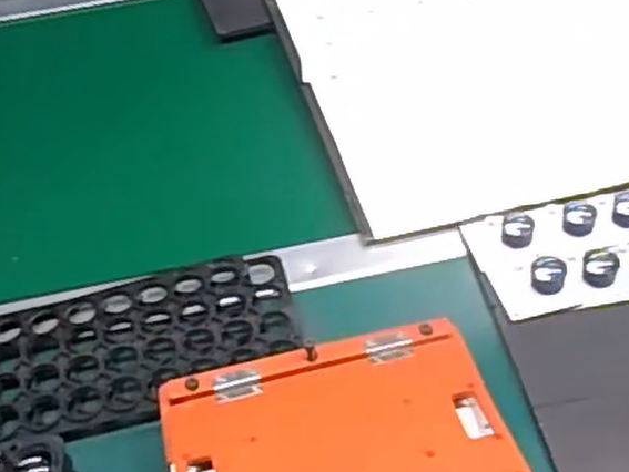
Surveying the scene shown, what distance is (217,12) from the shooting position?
80.9 cm

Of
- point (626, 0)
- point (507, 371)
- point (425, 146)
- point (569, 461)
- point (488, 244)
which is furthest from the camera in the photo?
point (626, 0)

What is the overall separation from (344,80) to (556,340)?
30.5cm

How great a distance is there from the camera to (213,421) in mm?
438

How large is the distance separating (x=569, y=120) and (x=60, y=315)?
0.408m

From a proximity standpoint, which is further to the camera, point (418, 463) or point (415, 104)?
point (415, 104)

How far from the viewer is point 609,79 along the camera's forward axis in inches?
27.33

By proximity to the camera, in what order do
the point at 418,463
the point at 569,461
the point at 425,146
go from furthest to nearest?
the point at 425,146, the point at 569,461, the point at 418,463

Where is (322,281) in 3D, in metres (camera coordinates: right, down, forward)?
(0.005, 0.030, 0.557)

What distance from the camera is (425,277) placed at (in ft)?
1.825

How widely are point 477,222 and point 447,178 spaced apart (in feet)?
0.198

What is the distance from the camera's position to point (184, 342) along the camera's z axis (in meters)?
0.520

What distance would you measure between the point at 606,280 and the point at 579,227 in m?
0.049

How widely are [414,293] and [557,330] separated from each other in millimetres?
92

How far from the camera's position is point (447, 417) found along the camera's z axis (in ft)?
1.383

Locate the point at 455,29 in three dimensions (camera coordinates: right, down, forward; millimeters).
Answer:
(124, -183, 745)

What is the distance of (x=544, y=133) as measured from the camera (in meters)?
0.660

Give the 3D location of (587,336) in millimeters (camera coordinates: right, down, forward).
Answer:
(160, 59, 500)

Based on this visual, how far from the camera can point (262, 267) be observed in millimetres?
561

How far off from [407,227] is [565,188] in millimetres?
117

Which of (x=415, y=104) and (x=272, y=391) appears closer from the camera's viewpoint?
(x=272, y=391)

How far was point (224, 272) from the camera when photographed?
0.559 meters

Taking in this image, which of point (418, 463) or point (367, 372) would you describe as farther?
point (367, 372)
